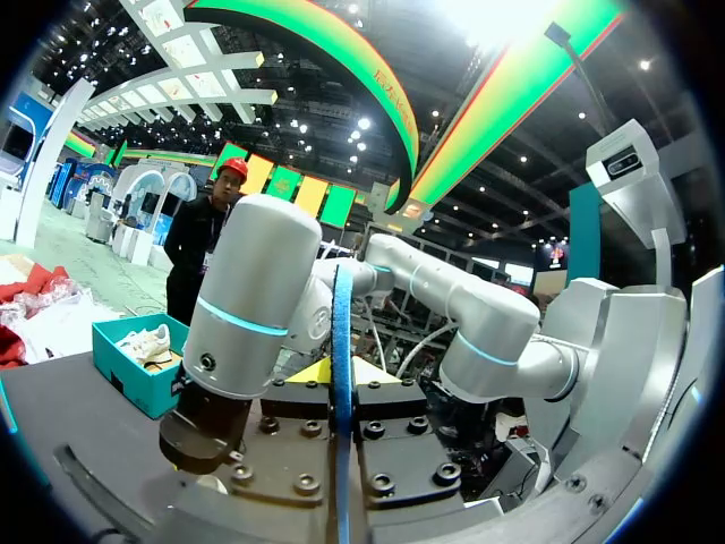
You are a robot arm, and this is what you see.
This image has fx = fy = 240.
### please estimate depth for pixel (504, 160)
about 466.7 centimeters

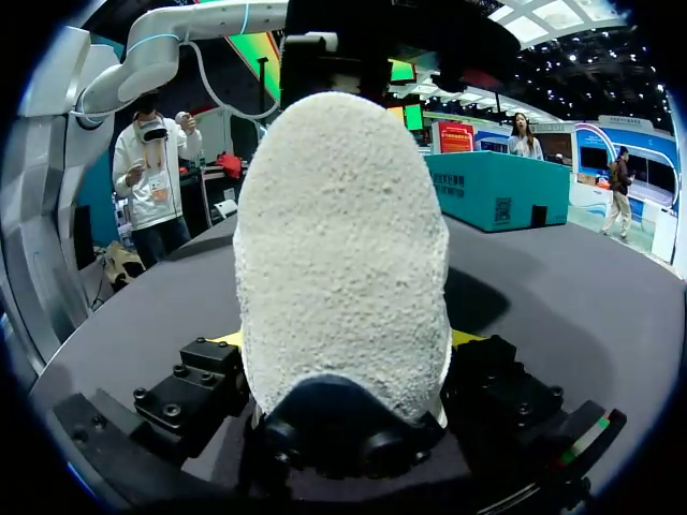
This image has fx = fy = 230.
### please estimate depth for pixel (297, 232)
about 5.6 centimeters

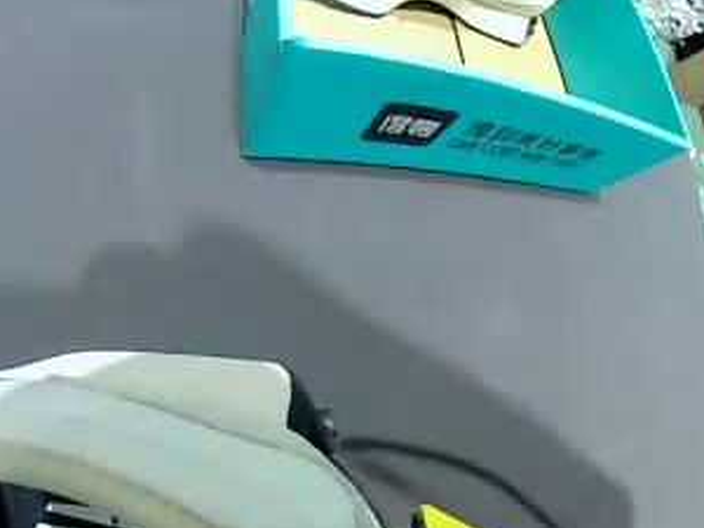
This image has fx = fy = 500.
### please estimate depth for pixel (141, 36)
about 37.0 centimeters

